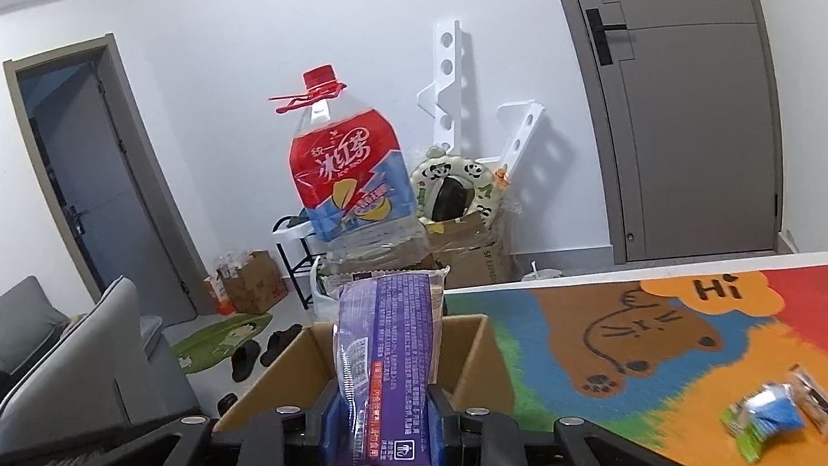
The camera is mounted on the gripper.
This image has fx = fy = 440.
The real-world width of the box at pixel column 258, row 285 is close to 0.35m.
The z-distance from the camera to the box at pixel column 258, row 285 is 2.55m.
